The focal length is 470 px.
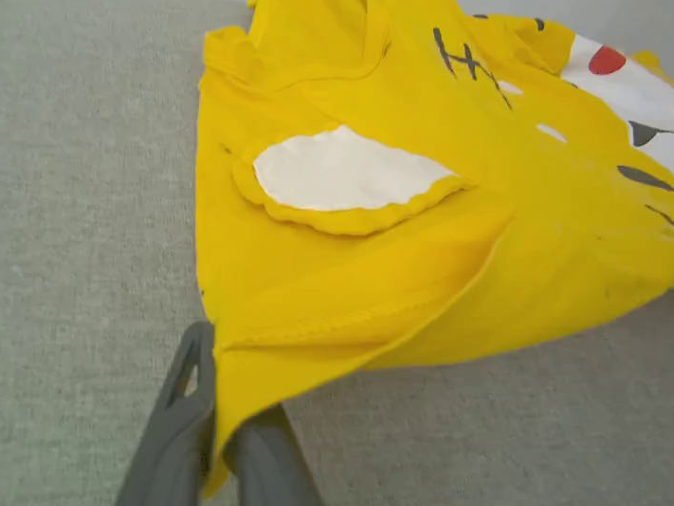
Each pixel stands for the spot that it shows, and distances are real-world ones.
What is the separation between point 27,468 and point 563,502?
6.46 inches

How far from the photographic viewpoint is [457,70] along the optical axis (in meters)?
0.273

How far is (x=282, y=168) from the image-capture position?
0.196 metres

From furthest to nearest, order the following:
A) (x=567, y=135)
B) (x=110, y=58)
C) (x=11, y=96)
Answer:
(x=567, y=135) > (x=110, y=58) > (x=11, y=96)

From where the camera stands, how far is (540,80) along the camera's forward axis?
1.073ft

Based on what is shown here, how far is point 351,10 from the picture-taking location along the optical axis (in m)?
0.274

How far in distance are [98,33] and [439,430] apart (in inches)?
10.03

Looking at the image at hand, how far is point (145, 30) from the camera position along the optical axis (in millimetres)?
257

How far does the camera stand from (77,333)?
0.132 m

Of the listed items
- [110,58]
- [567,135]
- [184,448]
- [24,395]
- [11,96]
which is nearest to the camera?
[184,448]

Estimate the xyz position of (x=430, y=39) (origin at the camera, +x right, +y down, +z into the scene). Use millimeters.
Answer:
(50, -118, 279)

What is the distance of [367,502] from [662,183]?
0.803 ft

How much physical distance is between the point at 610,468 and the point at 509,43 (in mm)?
270

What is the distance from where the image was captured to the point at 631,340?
8.51 inches

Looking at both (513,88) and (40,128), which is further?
(513,88)

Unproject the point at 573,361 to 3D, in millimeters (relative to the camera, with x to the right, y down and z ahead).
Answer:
(88, 41, 198)

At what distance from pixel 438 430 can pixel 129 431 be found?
0.098m

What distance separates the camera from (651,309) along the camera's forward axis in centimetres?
23.2

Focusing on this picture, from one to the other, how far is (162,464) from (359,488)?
0.302ft

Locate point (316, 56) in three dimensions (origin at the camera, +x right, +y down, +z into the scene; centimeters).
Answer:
(-1.2, -10.3, 25.1)

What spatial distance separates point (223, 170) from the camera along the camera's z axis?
0.189m

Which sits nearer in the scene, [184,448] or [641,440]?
[184,448]

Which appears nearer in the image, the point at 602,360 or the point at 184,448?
the point at 184,448
